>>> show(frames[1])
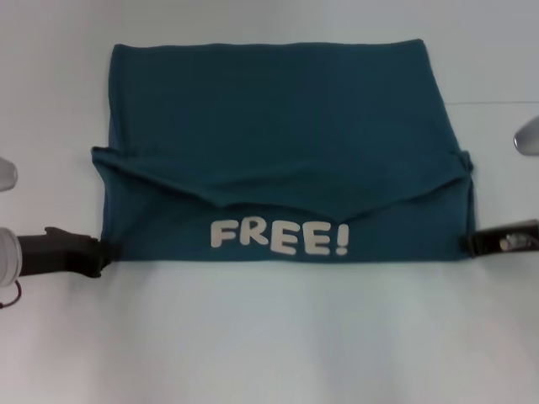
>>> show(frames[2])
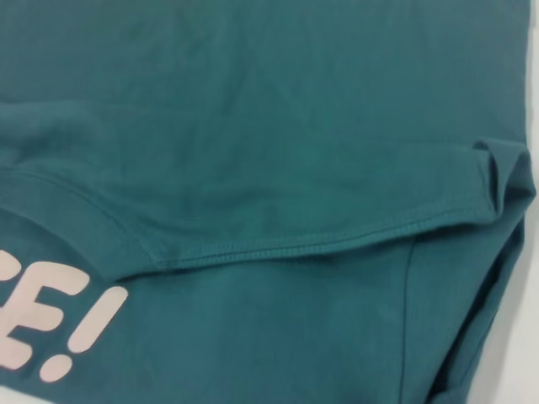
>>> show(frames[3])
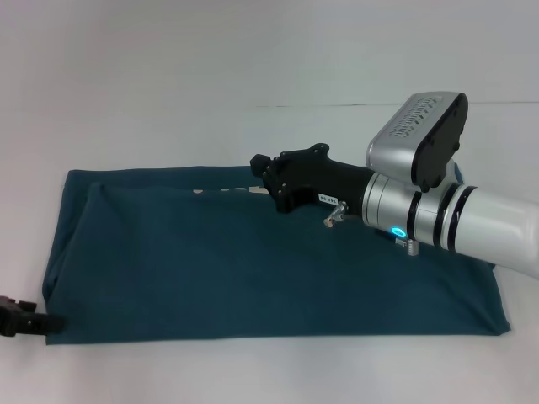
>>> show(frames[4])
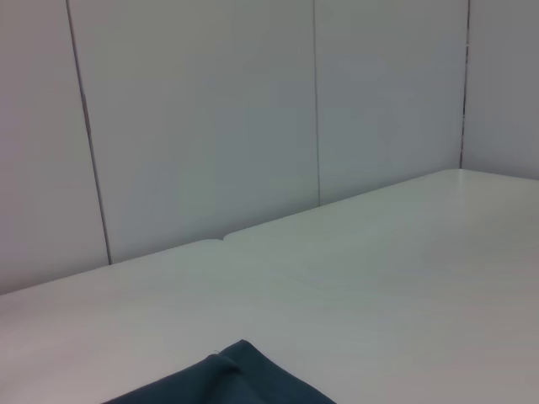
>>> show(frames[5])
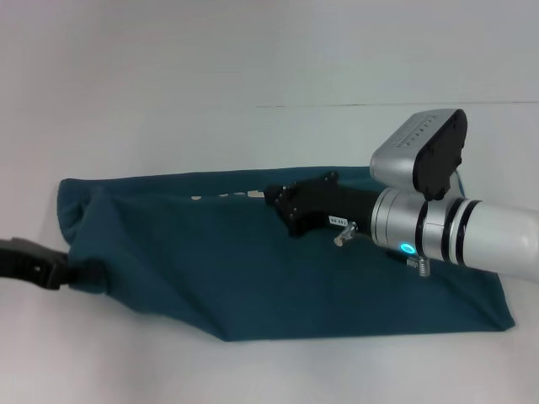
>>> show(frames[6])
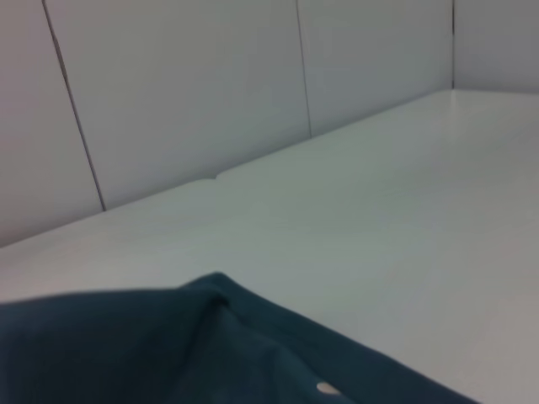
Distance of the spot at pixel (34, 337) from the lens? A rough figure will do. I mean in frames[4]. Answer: 0.51 m
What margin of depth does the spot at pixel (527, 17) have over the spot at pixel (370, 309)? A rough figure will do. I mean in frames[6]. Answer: 0.51 m
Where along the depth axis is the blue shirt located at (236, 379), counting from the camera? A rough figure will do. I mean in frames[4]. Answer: 0.40 m
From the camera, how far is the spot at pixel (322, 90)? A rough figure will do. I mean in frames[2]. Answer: 0.31 m
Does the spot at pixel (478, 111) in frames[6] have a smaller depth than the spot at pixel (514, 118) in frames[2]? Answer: no
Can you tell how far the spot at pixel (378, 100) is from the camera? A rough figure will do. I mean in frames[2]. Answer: 0.30 m
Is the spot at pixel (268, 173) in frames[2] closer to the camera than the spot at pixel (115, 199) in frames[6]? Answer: yes
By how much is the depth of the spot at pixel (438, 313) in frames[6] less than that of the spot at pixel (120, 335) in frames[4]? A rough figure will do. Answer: 0.12 m
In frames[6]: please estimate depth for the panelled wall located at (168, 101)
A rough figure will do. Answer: 0.73 m
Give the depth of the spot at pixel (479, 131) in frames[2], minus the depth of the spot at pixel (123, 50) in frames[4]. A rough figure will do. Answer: -0.38 m
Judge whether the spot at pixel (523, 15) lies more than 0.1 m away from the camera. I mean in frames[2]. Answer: yes
